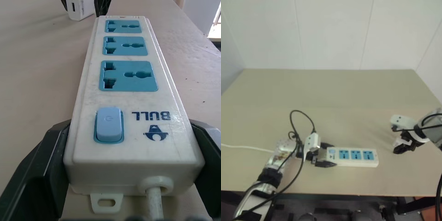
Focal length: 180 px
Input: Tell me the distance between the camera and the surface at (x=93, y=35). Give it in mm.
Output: Roughly 153 mm.
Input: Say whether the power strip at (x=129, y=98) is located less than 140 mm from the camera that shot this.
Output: Yes.
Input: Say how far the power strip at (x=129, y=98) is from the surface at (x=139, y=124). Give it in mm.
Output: Roughly 18 mm.
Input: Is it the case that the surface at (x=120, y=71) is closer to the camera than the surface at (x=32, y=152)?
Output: No.
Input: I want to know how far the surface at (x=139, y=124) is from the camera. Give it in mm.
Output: Roughly 82 mm.
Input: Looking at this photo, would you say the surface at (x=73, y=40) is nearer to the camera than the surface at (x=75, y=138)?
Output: No.
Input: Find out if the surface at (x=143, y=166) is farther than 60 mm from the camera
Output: Yes.
